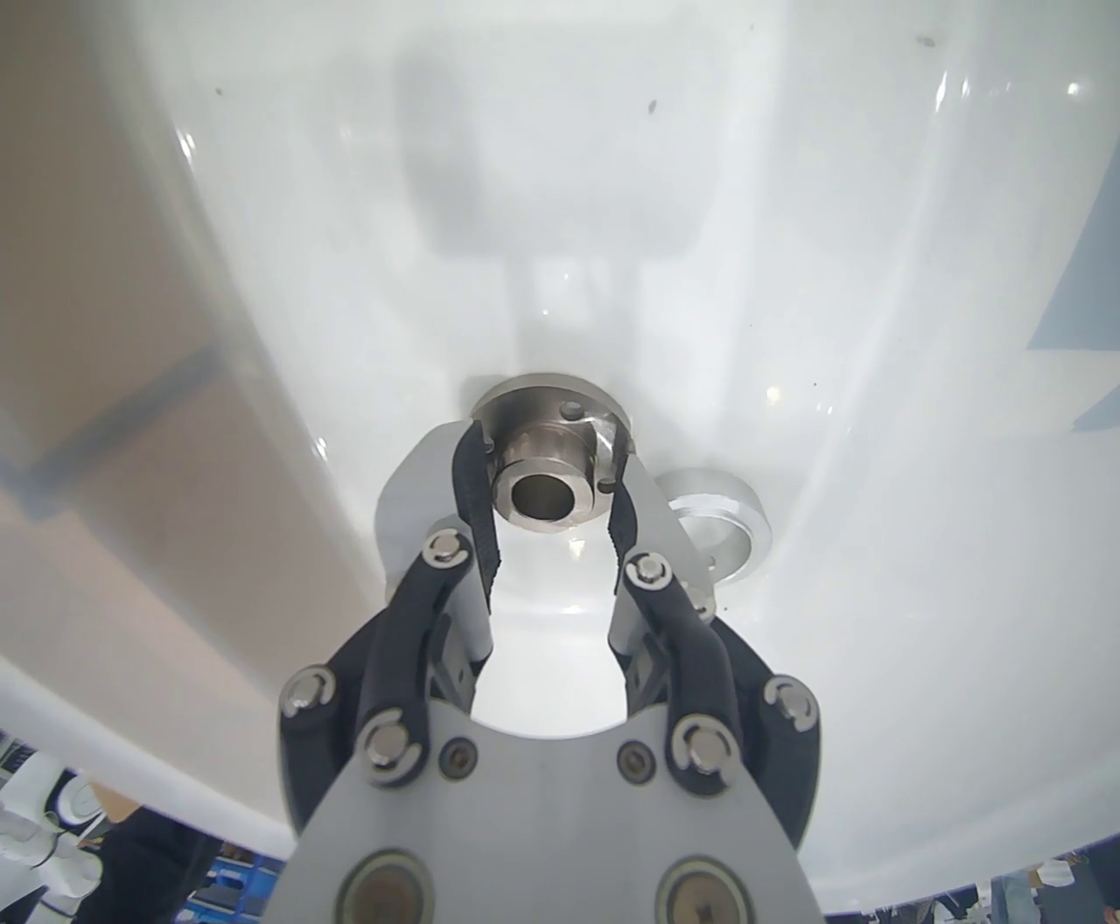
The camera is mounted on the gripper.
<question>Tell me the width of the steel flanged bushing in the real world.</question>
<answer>4.1 centimeters</answer>
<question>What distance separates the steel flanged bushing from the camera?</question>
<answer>12.4 centimeters</answer>
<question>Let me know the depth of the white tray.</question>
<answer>9.3 centimeters</answer>
